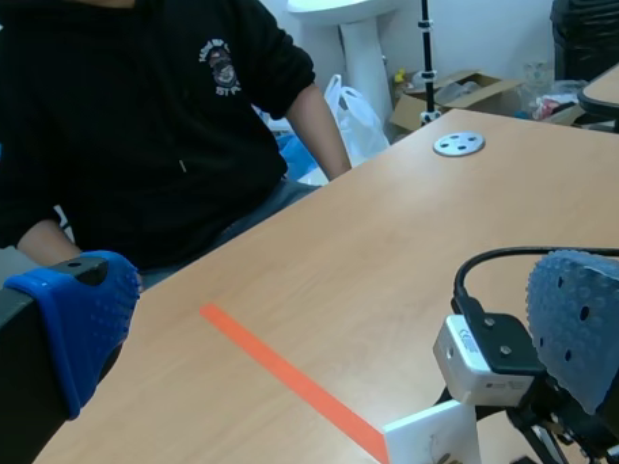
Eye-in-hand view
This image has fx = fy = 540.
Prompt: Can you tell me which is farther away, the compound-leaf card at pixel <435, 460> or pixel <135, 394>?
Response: pixel <135, 394>

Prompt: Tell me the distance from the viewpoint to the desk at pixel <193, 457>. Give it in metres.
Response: ~0.442 meters

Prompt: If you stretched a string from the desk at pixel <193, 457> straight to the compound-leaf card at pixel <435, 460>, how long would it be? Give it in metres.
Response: ~0.210 meters

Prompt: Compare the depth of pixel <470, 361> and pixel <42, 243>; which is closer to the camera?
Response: pixel <470, 361>

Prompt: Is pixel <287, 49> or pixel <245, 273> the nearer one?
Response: pixel <245, 273>

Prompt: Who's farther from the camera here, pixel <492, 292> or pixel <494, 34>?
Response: pixel <494, 34>

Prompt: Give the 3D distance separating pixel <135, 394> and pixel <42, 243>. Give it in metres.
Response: ~0.522 meters

